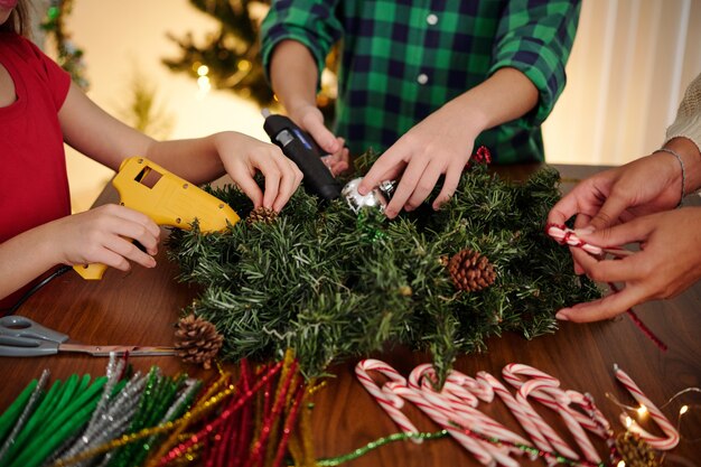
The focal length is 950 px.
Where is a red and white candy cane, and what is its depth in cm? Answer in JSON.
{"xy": [460, 405], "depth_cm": 86.2}
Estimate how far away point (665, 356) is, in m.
0.943
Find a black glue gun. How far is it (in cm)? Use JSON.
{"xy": [302, 155], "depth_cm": 109.2}
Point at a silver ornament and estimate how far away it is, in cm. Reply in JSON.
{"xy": [370, 198], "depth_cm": 102.7}
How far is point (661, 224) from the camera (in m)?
0.920
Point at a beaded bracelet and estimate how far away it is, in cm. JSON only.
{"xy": [683, 170], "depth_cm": 102.7}
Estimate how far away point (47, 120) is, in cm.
121.5
